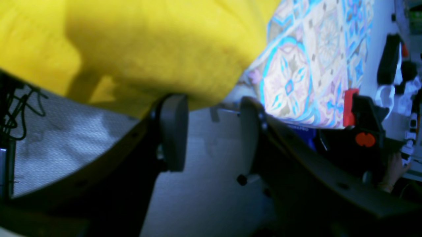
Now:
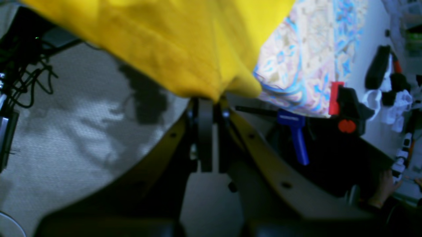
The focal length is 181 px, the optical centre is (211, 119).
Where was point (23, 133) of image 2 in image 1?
[23, 159]
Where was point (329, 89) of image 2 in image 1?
[342, 99]
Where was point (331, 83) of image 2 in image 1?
[345, 92]
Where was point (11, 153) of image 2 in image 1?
[15, 181]
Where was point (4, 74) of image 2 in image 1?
out of view
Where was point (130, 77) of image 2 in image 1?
hidden
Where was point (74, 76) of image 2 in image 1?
hidden
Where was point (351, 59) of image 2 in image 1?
[364, 59]
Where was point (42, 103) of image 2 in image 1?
[37, 127]
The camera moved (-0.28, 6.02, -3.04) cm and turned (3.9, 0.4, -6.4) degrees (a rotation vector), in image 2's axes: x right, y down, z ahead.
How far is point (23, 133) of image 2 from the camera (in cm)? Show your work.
Same point in image 1: (23, 159)
Lens distortion: small
Without the rotation = (23, 159) rotated by (-3.9, -0.4, 6.4) degrees = (14, 151)
Shift in y = 151 - 133 = 18 px
Pixels from centre = 151 - 119 = 32 px
Depth = (focal length * move down - pixels from centre * move ahead) / shift = (181 * 6.02 - 32 * (-3.04)) / 18 = (1089.62 - (-97.28)) / 18 = 1186.9 / 18 = 65.9 cm
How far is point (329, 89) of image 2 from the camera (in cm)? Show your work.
Same point in image 1: (342, 99)
Lens distortion: small
Without the rotation = (342, 99) rotated by (-3.9, -0.4, 6.4) degrees = (340, 126)
Shift in y = 126 - 89 = 37 px
Pixels from centre = 126 - 119 = 7 px
Depth = (focal length * move down - pixels from centre * move ahead) / shift = (181 * 6.02 - 7 * (-3.04)) / 37 = (1089.62 - (-21.28)) / 37 = 1110.9 / 37 = 30.0 cm
